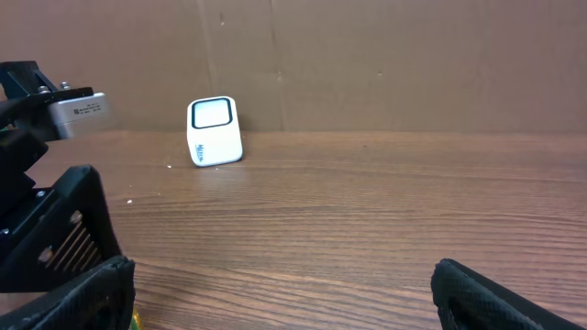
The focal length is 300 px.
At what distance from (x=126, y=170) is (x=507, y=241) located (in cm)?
58.6

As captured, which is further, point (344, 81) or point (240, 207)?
point (344, 81)

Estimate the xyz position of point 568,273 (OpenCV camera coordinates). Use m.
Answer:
(0.262, 0.104, 0.279)

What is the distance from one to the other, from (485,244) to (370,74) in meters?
0.35

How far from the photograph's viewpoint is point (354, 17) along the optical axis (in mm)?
513

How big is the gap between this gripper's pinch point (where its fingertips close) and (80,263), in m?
0.14

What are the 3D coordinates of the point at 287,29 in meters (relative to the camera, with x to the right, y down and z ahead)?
(-0.006, -0.247, 0.546)

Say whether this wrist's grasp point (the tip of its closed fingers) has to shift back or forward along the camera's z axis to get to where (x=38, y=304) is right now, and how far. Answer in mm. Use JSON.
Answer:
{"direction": "back", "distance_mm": 31}

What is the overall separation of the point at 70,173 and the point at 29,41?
0.77 meters

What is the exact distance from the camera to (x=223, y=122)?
20.61 inches

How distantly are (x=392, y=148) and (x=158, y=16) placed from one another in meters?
0.52

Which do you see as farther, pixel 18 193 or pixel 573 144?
pixel 573 144

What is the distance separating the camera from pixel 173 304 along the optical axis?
285mm

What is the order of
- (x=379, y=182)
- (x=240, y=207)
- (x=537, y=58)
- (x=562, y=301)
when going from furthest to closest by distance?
(x=537, y=58)
(x=379, y=182)
(x=240, y=207)
(x=562, y=301)

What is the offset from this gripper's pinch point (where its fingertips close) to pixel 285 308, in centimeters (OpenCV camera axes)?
(-0.4, 9.8, 17.7)

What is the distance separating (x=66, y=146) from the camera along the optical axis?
2.192 ft

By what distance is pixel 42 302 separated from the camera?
64mm

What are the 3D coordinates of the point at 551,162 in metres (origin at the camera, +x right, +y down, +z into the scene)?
(0.399, -0.002, 0.450)

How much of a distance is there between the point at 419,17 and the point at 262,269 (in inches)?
18.36

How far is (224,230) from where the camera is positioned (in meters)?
0.37

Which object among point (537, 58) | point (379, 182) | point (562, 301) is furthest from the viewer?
point (537, 58)

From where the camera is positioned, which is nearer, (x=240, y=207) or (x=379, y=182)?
(x=240, y=207)

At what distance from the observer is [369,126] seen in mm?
600

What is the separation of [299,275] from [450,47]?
455 mm

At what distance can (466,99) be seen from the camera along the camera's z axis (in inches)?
21.14

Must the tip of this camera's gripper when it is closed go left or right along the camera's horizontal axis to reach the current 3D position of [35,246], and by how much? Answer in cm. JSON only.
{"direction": "left", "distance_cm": 12.2}

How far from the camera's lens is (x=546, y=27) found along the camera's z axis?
46.2cm
